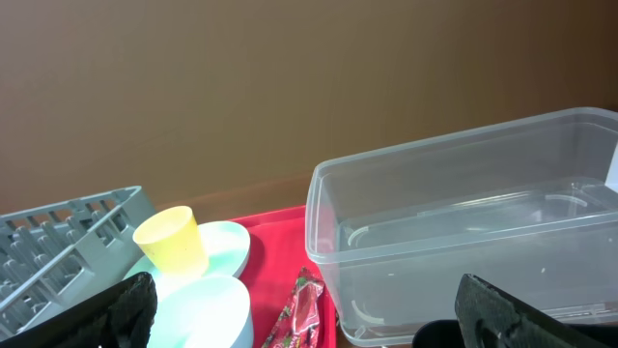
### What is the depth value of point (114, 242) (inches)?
17 inches.

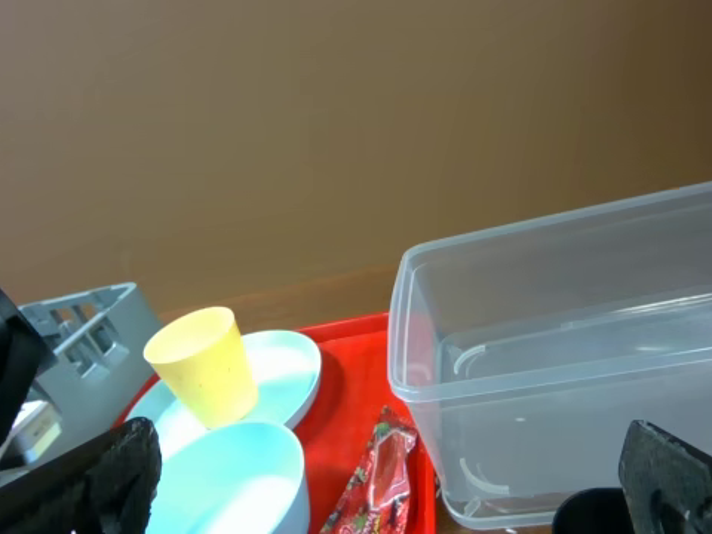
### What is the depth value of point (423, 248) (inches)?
15 inches.

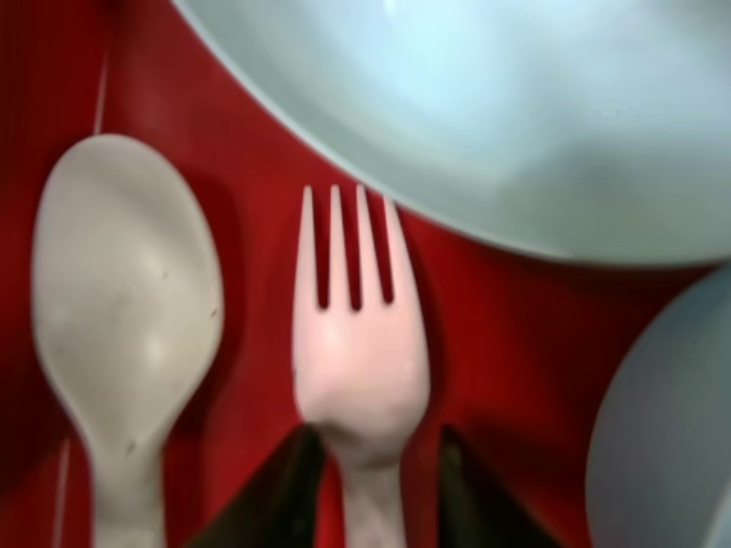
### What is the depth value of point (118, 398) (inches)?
4 inches.

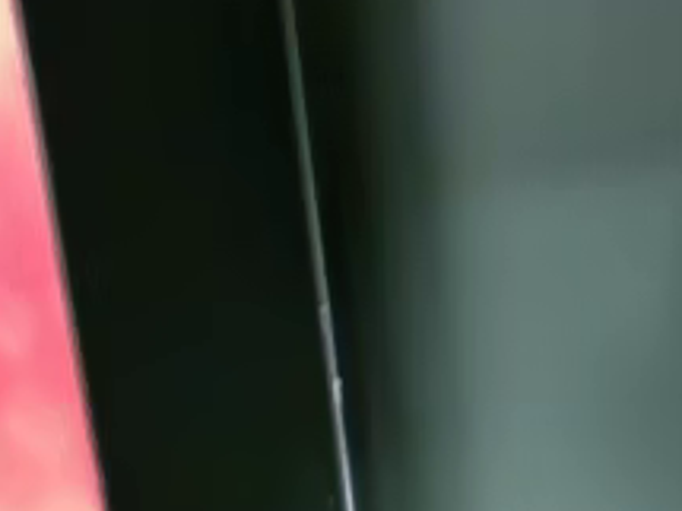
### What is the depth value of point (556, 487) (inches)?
5 inches.

